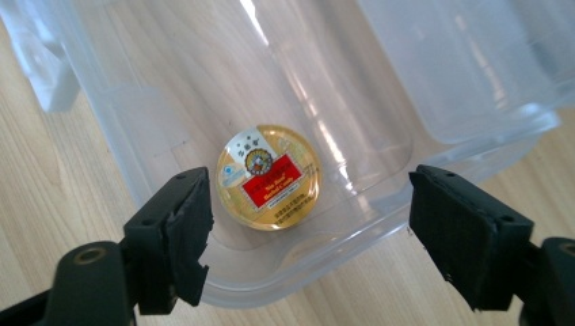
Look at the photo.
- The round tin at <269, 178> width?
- My estimate is 2.7 in.
